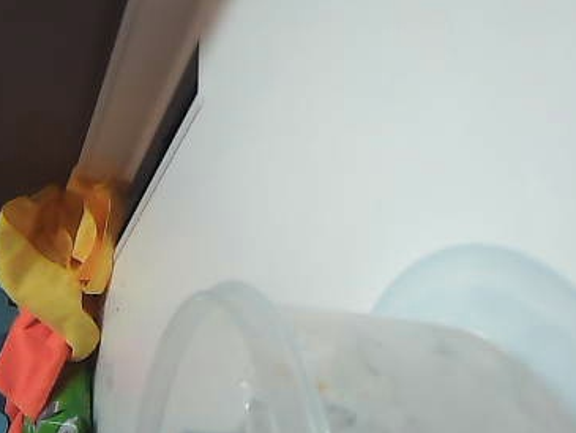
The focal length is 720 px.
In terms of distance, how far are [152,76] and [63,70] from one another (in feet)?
0.365

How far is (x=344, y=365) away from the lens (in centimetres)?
15.5

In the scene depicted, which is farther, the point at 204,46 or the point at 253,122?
the point at 204,46

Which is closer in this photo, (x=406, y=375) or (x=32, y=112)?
(x=406, y=375)

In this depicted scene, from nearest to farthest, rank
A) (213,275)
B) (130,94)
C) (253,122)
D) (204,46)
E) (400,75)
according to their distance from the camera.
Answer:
(400,75) < (253,122) < (213,275) < (204,46) < (130,94)

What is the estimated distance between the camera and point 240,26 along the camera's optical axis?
467mm

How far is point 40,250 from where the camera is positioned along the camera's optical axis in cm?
87.0

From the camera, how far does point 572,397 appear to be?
167mm

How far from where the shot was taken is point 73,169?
88.7cm

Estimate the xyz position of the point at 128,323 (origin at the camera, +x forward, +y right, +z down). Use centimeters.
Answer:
(70.5, -15.6, 10.4)

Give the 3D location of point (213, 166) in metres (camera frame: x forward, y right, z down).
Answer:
(0.482, -0.050, -0.034)

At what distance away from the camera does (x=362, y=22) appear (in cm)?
29.5

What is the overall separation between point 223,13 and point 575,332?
0.400 m

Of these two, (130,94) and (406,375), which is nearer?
(406,375)

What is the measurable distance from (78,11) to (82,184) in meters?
0.280

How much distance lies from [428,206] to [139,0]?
1.400ft

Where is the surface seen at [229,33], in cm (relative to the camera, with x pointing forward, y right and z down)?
(49.0, -4.0, -12.6)

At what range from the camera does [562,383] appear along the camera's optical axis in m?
0.170

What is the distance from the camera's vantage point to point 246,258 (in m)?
0.395

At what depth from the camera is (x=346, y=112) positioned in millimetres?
299

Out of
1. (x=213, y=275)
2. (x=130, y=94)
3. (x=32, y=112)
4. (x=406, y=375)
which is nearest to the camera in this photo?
(x=406, y=375)

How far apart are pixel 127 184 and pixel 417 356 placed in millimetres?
716

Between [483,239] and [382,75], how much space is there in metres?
0.093
